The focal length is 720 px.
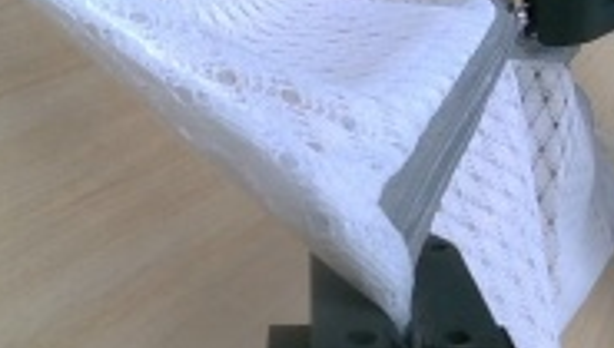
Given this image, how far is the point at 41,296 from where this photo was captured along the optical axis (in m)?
0.12

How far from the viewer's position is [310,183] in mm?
92

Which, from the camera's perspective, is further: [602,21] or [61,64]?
[602,21]

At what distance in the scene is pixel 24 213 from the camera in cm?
12.9

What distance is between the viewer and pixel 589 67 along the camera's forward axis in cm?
39.0

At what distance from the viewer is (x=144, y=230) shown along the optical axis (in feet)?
0.48

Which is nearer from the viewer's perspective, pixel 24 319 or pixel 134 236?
pixel 24 319

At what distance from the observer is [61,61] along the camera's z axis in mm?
147

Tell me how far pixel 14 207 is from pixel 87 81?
0.112 ft

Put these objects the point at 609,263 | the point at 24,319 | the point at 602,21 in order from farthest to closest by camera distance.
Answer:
the point at 609,263
the point at 602,21
the point at 24,319

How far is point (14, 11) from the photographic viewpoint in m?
0.14

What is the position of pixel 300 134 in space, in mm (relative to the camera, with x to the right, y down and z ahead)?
(-1, -5, 98)

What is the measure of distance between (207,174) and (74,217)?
1.41 inches

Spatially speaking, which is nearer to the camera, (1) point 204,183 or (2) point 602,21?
(1) point 204,183

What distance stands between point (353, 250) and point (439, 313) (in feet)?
0.04

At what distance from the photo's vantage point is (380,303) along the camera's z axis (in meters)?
0.09

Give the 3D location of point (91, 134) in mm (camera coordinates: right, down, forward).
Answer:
(-43, -8, 146)

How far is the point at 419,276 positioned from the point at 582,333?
202 mm

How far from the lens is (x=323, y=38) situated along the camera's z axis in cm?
18.8

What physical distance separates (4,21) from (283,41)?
2.64 inches

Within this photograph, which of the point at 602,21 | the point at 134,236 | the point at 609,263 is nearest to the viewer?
the point at 134,236

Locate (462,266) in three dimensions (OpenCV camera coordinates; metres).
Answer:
(0.021, 0.013, 0.097)
